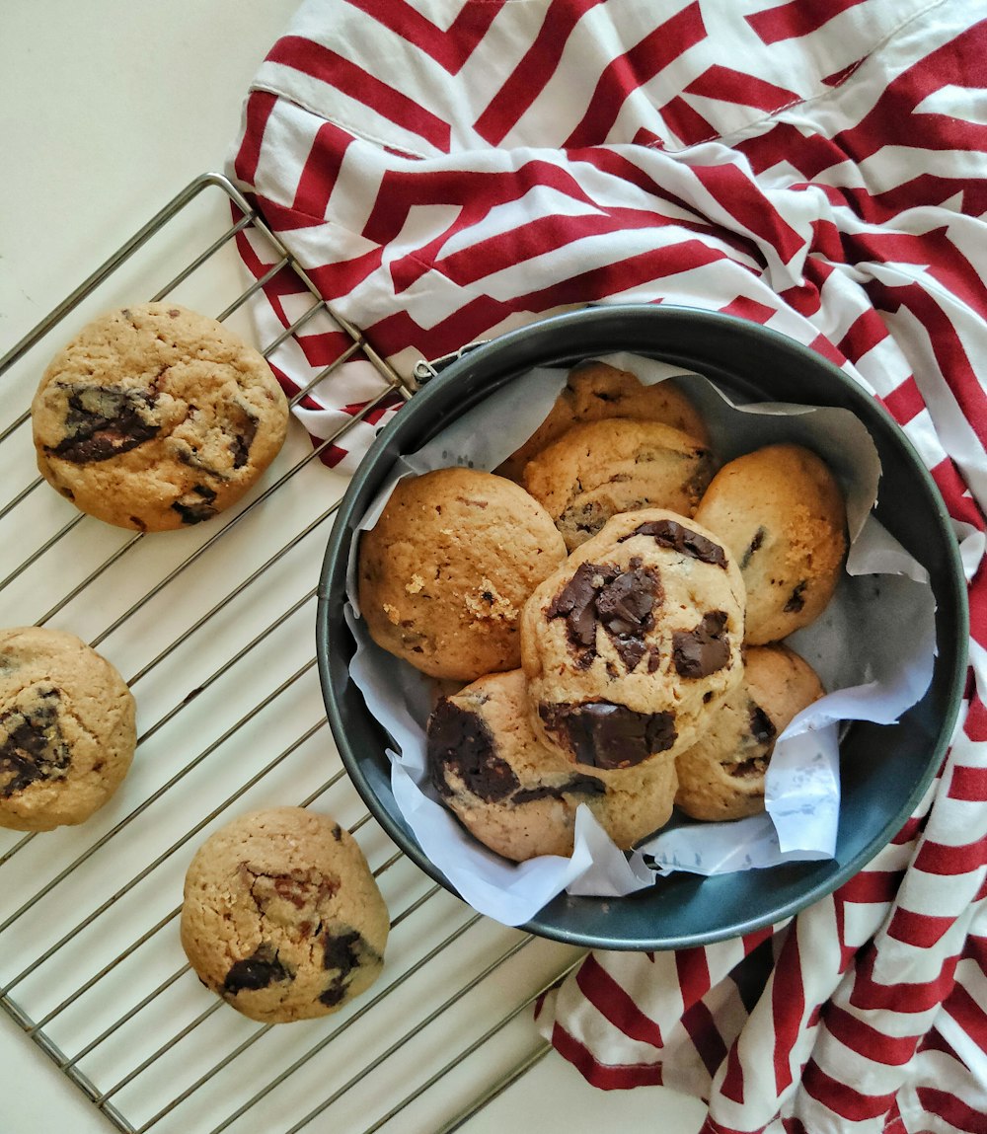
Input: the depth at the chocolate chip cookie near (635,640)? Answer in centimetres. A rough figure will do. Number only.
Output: 37
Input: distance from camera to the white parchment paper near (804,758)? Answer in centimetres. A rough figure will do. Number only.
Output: 41
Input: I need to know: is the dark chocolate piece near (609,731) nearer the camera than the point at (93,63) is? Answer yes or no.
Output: Yes
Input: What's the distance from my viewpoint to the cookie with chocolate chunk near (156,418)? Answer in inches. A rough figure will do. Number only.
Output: 17
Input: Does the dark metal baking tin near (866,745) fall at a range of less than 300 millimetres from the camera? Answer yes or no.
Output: No
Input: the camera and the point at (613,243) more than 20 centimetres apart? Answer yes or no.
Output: Yes
